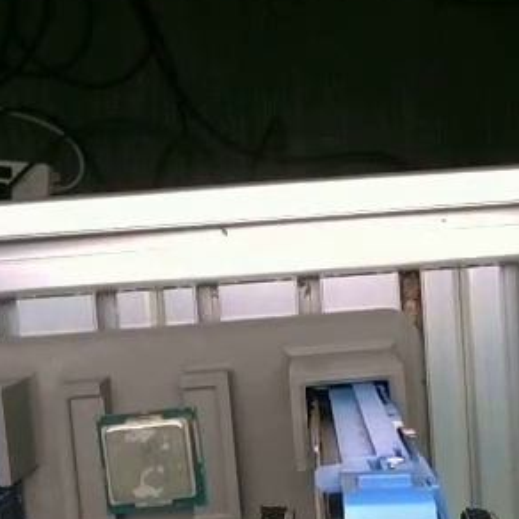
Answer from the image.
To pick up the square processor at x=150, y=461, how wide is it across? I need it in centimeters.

About 3.4 centimeters across.

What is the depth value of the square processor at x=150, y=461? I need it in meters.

0.258 meters, roughly.

